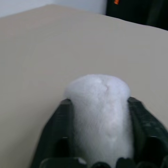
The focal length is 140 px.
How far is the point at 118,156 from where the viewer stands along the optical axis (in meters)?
0.07

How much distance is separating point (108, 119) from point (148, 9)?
98.0cm

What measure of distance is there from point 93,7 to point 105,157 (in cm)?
90.9

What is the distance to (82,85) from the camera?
3.50 inches

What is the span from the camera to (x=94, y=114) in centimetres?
7.5

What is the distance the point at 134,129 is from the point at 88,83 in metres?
0.04

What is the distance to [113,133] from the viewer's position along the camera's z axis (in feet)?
0.22

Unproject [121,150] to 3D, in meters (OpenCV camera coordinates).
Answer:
(0.018, 0.032, 0.066)

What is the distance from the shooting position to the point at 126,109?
7.8cm

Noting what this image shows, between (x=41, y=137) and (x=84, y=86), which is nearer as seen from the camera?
(x=41, y=137)

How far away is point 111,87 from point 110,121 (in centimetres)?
2.2

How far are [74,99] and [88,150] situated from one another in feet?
0.10

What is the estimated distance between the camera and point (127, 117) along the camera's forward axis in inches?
2.96

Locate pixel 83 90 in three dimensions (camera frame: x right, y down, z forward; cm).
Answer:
(0.0, 0.4, 8.6)

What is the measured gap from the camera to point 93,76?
9.6cm

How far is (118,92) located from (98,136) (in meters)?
0.03

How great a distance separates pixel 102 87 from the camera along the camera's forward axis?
84 millimetres

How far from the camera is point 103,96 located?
80 millimetres

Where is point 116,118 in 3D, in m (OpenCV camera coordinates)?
(0.017, 0.018, 0.072)
